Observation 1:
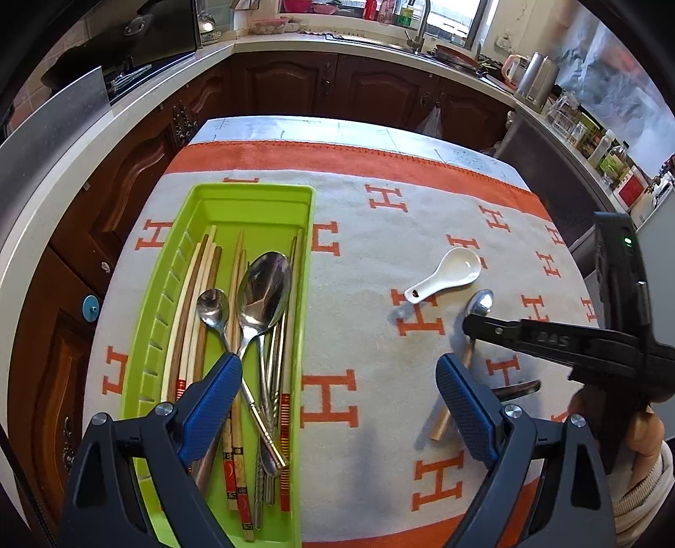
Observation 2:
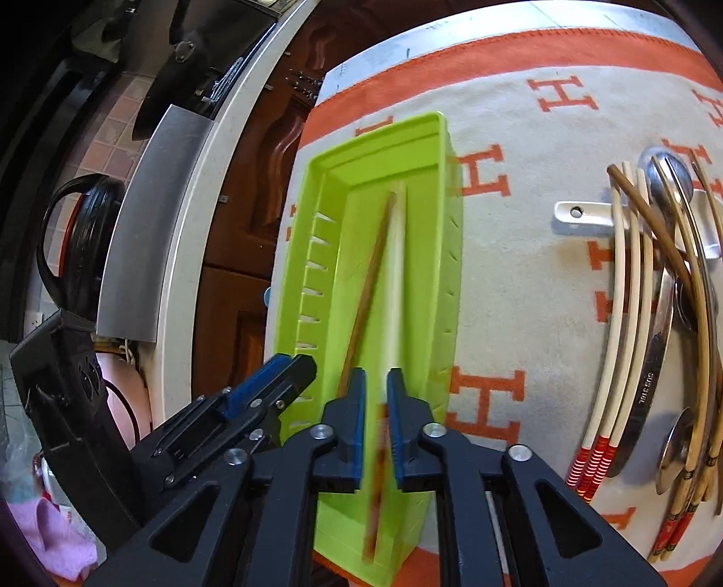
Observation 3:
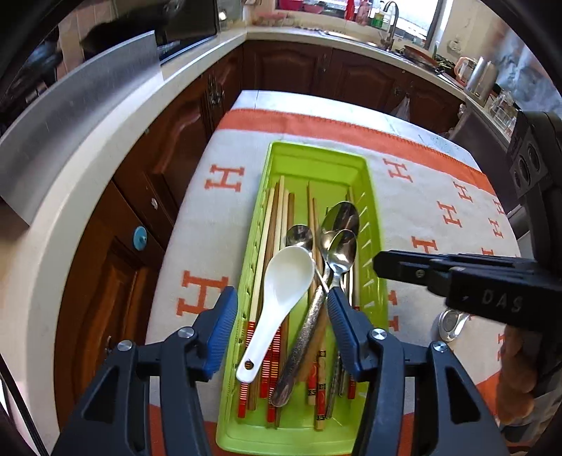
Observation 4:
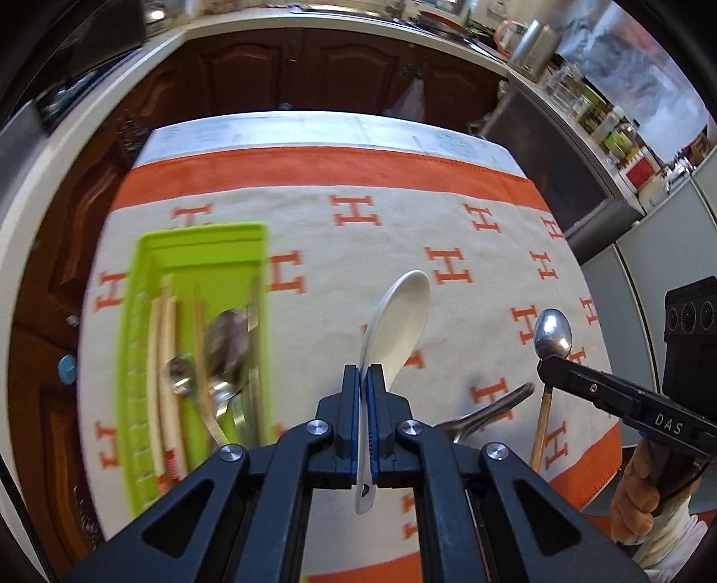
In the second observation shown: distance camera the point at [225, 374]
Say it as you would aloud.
Three hundred twenty-seven millimetres.
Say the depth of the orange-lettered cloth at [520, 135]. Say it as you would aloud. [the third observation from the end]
One hundred forty-three millimetres.
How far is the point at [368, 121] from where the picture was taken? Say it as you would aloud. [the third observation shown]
Three hundred eighty-one millimetres.
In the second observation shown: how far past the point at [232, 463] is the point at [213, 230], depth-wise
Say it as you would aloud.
Two hundred forty-four millimetres.
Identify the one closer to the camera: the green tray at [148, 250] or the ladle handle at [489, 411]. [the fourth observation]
The green tray.
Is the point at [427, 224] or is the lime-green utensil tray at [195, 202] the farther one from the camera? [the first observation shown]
The point at [427, 224].
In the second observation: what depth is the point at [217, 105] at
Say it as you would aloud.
Three hundred thirty-nine millimetres.
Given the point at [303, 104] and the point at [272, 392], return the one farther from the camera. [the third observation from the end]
The point at [303, 104].
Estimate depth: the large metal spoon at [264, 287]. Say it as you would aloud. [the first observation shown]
One hundred eighty-five millimetres.
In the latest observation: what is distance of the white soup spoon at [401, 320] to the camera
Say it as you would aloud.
One hundred thirty-seven millimetres.
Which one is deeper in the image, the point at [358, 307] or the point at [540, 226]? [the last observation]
The point at [540, 226].
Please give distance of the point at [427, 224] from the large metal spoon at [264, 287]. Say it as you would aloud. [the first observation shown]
Two hundred two millimetres.
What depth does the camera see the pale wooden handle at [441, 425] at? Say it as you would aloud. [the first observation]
One hundred seventy-two millimetres.
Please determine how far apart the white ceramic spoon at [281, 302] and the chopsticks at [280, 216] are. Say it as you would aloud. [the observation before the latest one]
Ninety-four millimetres.
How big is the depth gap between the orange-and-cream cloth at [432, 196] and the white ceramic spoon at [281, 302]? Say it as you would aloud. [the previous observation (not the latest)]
One hundred eleven millimetres.
